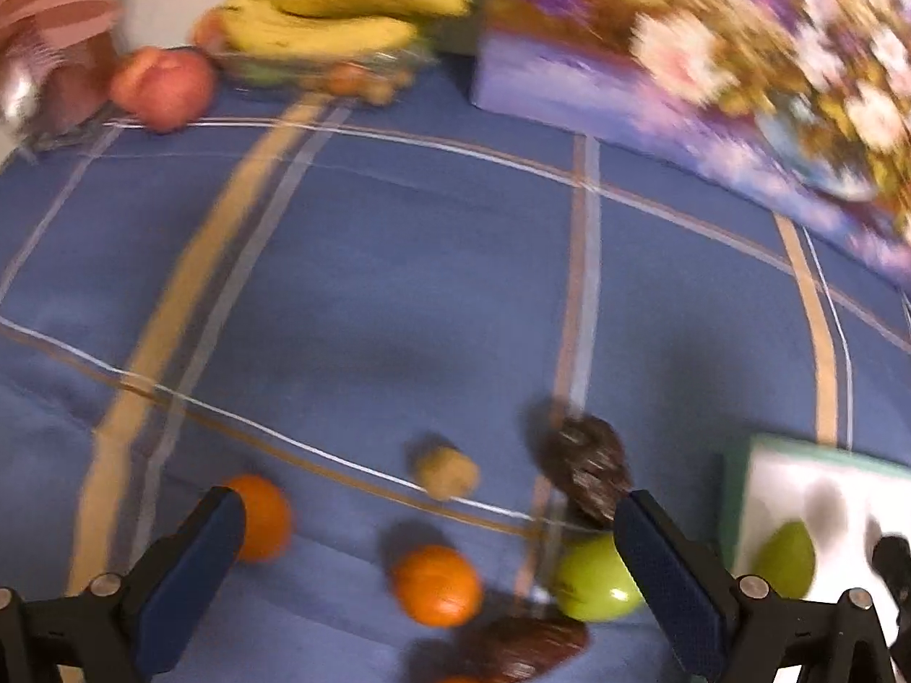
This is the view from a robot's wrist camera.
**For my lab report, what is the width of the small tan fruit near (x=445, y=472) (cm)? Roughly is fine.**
3

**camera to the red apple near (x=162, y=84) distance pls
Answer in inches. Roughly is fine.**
11

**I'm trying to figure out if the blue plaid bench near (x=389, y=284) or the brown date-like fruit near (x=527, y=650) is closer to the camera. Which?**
brown date-like fruit

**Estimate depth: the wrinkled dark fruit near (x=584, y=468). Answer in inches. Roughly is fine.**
7

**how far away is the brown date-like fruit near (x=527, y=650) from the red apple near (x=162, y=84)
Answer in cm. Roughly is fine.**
45

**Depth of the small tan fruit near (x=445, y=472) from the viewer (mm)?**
191

